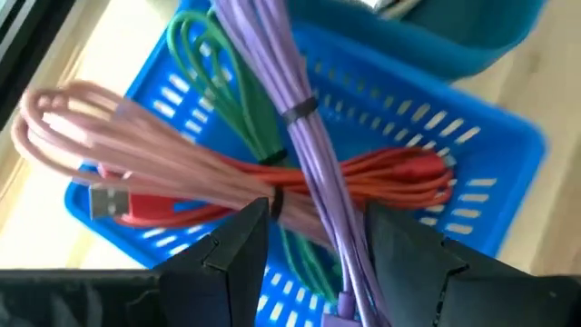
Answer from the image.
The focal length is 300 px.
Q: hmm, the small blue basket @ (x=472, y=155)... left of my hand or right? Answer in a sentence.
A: Relative to the end effector, the small blue basket @ (x=472, y=155) falls on the right.
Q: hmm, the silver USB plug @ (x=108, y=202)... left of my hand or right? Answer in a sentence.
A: Relative to the end effector, the silver USB plug @ (x=108, y=202) falls on the left.
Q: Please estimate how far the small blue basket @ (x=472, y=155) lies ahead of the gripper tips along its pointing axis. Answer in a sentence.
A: Depth-wise, along the approach, the small blue basket @ (x=472, y=155) lies in front of the fingers by 3 centimetres.
